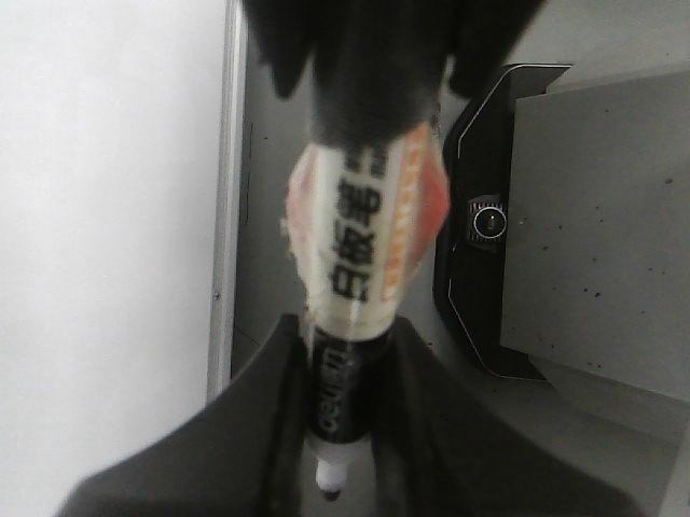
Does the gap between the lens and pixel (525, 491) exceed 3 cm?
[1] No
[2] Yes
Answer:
2
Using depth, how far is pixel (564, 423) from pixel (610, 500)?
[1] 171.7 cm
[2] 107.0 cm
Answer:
2
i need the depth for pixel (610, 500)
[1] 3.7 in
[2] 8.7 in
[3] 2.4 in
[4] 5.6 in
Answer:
3
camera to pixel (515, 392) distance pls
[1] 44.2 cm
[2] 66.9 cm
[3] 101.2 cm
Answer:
3
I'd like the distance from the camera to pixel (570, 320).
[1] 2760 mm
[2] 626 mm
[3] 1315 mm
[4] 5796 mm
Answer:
2
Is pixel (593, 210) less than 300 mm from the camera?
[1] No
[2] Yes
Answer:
1
